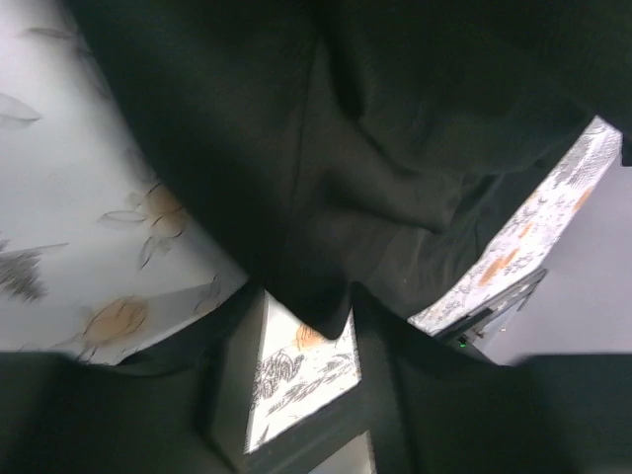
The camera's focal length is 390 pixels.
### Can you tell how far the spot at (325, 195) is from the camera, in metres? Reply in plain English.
The spot at (325, 195) sits 0.131 metres from the camera.

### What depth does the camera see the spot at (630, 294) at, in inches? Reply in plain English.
In camera coordinates, the spot at (630, 294) has a depth of 21.5 inches.

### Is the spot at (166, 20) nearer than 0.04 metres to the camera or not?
Nope.

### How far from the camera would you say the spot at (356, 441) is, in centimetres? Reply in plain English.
From the lens, the spot at (356, 441) is about 44.3 centimetres away.

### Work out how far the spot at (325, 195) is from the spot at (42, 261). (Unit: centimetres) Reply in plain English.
Taking depth into account, the spot at (325, 195) and the spot at (42, 261) are 8.3 centimetres apart.

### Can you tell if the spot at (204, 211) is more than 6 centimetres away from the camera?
Yep.

